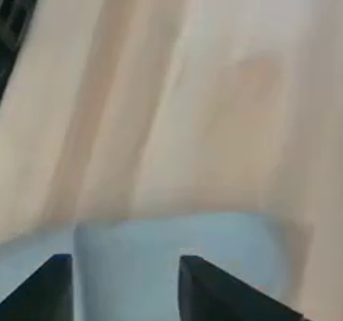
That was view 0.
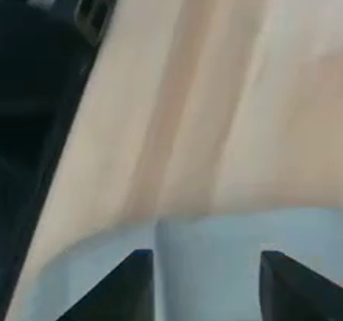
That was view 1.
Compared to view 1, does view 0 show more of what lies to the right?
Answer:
yes
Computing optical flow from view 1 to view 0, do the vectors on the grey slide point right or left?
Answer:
left
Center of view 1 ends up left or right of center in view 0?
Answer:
left
